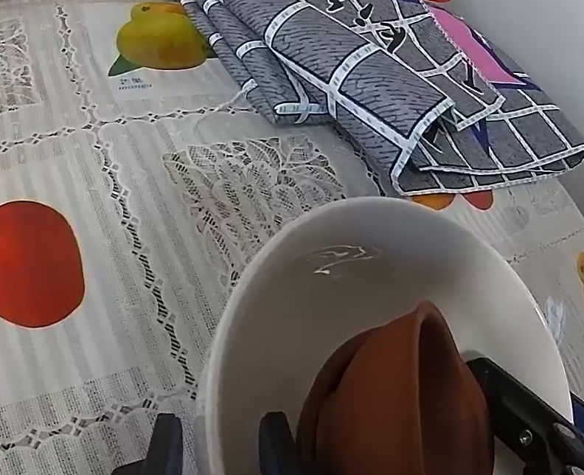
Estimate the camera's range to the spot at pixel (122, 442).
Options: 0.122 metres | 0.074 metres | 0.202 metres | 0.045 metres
0.122 metres
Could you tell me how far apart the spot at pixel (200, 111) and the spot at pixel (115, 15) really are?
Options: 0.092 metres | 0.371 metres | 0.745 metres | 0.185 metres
0.092 metres
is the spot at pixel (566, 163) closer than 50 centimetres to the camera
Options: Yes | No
Yes
